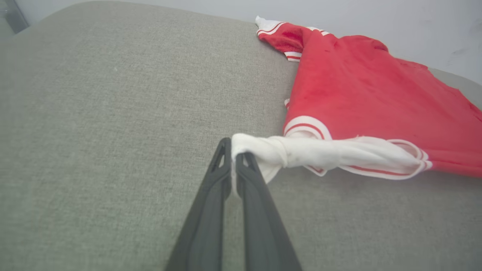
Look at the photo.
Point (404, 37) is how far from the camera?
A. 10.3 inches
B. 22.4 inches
B. 22.4 inches
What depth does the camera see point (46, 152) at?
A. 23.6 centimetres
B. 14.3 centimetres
B. 14.3 centimetres
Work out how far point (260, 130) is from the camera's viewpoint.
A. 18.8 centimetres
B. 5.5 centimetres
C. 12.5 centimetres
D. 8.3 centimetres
A. 18.8 centimetres
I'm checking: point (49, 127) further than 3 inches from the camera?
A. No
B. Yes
B. Yes
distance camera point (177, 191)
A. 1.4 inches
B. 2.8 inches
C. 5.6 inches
C. 5.6 inches
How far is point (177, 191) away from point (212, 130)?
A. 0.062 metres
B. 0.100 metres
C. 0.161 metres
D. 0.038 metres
A. 0.062 metres
